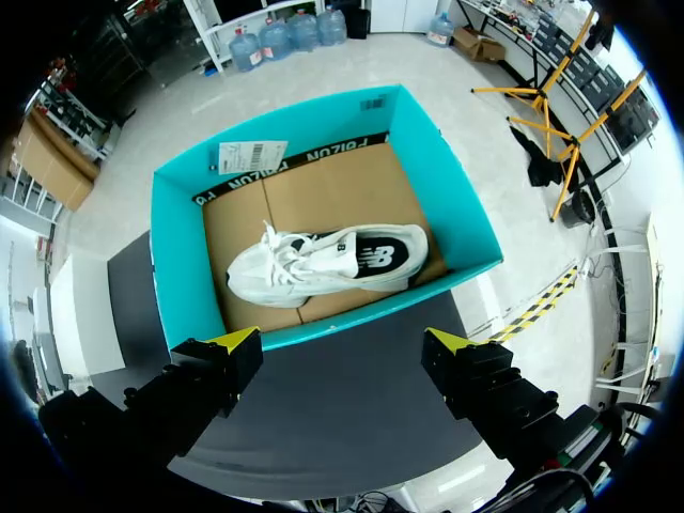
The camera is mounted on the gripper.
From the lens, the teal shoebox at (176, 267) is about 26 centimetres away.
Pixel (297, 392) is farther from the camera than pixel (351, 278) by 7 centimetres.
Judging by eye, pixel (281, 94) is 142 centimetres from the camera.
Measured from the camera, pixel (226, 79) is 154 centimetres away.
Relative to the camera, pixel (394, 70) is deeper than pixel (439, 311) by 112 centimetres.
Looking through the camera, pixel (367, 86) is about 141 centimetres away.
In the real scene, the teal shoebox at (176, 267) and pixel (367, 86) are separated by 180 centimetres, point to point.
